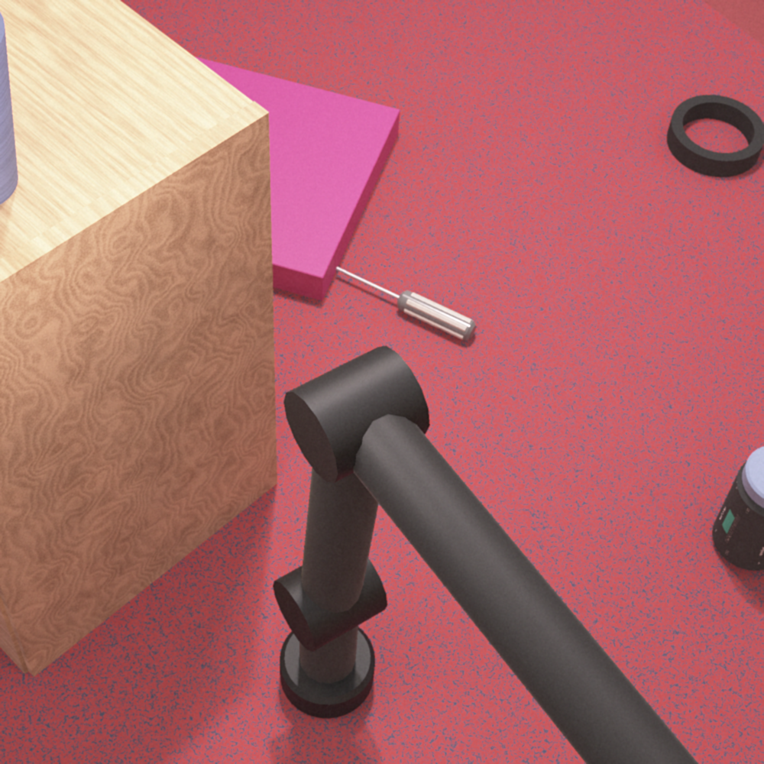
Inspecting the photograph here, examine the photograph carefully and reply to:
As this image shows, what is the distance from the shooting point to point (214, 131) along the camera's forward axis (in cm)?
84.8

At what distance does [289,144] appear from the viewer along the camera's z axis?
4.606 feet

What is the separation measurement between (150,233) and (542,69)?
0.806 m

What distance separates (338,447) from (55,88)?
0.304m

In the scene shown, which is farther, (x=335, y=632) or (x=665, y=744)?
(x=335, y=632)

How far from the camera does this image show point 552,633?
70.4 cm

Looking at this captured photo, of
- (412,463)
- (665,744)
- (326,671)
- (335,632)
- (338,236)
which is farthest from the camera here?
(338,236)

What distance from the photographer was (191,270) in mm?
904

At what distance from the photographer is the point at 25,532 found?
3.121 feet

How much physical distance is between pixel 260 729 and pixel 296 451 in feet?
0.844

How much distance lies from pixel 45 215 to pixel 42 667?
0.440 m

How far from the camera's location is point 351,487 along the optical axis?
0.811 m

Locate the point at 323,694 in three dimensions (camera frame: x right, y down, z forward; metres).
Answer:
(-0.044, 0.237, 1.059)

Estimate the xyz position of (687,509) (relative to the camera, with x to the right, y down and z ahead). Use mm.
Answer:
(267, 111, 1213)

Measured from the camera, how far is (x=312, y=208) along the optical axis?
1354 mm

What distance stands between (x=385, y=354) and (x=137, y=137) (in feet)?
0.692

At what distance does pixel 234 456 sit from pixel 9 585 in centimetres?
21.5

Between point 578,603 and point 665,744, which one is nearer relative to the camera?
point 665,744

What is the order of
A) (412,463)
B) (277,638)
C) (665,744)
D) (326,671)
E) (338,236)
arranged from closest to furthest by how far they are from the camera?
1. (665,744)
2. (412,463)
3. (326,671)
4. (277,638)
5. (338,236)

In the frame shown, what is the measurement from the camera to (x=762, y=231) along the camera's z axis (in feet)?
4.636

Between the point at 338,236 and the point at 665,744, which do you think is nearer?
the point at 665,744

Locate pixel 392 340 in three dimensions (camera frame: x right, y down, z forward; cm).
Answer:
(1.0, -3.9, 130.7)

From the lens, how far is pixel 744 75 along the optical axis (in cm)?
155.2
